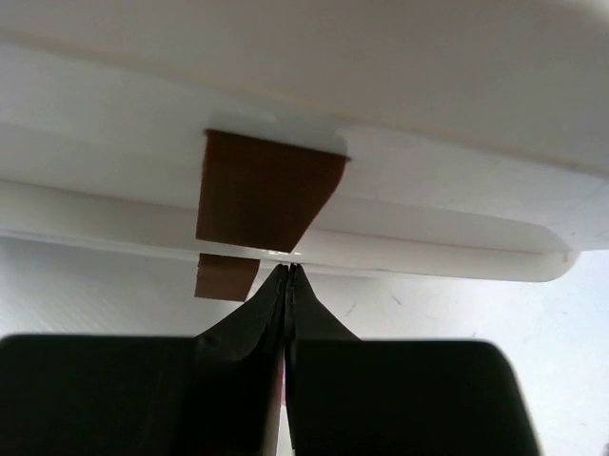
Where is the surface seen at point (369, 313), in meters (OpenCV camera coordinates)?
(0.049, 0.060, 0.280)

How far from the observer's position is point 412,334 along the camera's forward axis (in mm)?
288

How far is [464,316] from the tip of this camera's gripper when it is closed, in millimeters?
212

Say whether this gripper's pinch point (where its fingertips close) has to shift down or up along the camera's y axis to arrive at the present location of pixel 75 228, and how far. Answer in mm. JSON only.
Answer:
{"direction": "up", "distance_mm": 18}

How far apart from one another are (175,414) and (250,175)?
0.113ft

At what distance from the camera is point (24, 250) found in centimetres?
22.3

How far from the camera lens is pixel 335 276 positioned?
27.6 cm

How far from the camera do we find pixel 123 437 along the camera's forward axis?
2.9 cm

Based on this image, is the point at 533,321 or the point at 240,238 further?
the point at 533,321

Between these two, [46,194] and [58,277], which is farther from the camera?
[58,277]

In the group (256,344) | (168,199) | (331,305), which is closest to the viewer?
(256,344)

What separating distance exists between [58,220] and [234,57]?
0.266 ft

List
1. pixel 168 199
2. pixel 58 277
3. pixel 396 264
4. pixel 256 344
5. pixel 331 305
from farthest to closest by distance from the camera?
pixel 331 305
pixel 58 277
pixel 396 264
pixel 168 199
pixel 256 344

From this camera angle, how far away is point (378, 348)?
1.32 inches

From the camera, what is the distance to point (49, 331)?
8.76 inches

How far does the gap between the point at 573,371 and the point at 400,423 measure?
0.39 metres

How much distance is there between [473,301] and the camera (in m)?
0.31

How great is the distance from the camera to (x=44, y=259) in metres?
0.23

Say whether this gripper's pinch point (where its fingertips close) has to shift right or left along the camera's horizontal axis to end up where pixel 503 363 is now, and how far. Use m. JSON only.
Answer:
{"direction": "right", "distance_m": 0.024}

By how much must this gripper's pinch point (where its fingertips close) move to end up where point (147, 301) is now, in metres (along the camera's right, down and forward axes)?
(-0.095, 0.027, 0.090)

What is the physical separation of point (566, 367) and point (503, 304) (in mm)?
86

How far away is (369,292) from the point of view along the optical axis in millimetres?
282

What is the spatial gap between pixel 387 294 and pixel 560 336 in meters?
0.18

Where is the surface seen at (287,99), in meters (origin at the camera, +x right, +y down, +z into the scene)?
(-0.002, -0.016, 0.045)

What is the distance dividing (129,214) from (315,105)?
0.07 meters

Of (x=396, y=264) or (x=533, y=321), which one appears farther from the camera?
(x=533, y=321)

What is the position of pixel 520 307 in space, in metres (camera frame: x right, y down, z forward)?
(0.186, 0.064, 0.320)
